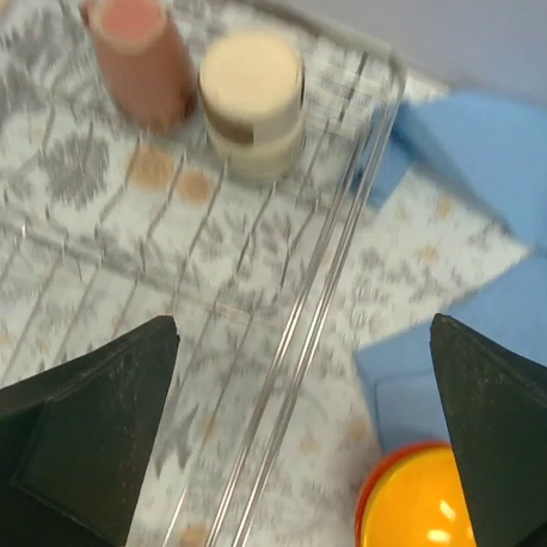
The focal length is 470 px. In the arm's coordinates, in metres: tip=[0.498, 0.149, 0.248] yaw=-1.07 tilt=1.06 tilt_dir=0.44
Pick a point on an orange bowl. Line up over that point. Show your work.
Orange bowl: at (411, 504)
Going straight down, the gripper lands at: (278, 341)
Error right in the picture ≈ 0.095 m
Error up in the picture ≈ -0.117 m
Picture right, in the arm's axes = (cos(yaw), sin(yaw)) = (cos(-1.07), sin(-1.07)) = (0.480, -0.877)
Picture up, in the arm's axes = (-sin(yaw), cos(yaw)) = (0.877, 0.480)
Move = error right × picture right + error up × picture up = 0.095 × (0.480, -0.877) + (-0.117) × (0.877, 0.480) = (-0.057, -0.139) m
New position = tip + move = (0.498, 0.149) + (-0.057, -0.139) = (0.441, 0.010) m
Length of the move = √((-0.057)² + (-0.139)²) = 0.150 m
Lined up before moving (within 0.02 m)? 0.150 ≥ 0.02, so no
